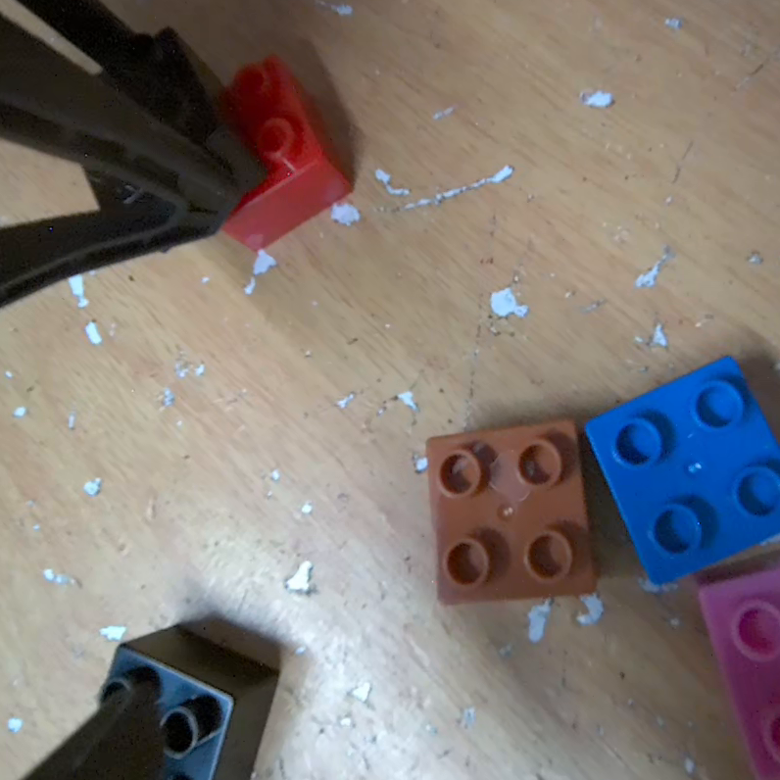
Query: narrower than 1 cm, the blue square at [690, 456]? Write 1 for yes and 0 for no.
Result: 0
